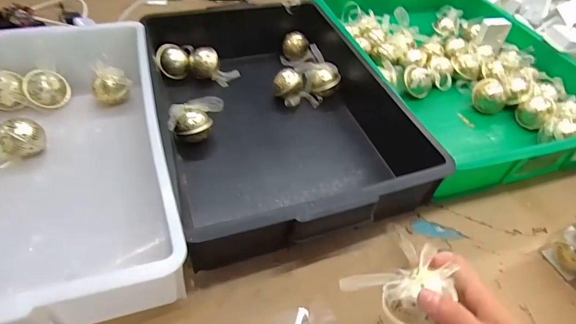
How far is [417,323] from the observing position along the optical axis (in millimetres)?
290

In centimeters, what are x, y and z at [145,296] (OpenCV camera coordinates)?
(-14.4, 13.6, 36.2)

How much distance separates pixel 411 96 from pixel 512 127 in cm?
19.4

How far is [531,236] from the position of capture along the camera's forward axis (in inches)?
19.18

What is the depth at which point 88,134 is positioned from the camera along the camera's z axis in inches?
23.59

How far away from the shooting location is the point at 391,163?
1.841 ft

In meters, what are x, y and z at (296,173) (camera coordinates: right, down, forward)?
(0.014, 0.019, 0.548)

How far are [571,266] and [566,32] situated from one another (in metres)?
0.49

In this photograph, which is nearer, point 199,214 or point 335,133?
point 199,214

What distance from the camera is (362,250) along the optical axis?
46.4cm

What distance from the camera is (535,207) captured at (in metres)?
0.53

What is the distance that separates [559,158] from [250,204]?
48.9 centimetres

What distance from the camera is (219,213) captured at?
47.4 cm

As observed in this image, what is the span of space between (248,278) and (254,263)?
0.067 feet

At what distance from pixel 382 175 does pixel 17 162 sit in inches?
21.04

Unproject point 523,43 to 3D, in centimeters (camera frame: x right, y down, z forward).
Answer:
(48.4, -24.3, 72.0)

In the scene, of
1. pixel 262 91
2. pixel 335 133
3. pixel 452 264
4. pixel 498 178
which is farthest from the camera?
pixel 262 91

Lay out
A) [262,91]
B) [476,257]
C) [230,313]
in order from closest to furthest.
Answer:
[230,313] < [476,257] < [262,91]

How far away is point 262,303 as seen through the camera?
16.18 inches

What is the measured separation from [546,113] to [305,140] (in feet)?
1.39

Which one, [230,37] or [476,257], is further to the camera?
[230,37]

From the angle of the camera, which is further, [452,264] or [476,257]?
[476,257]

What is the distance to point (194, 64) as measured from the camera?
677 mm
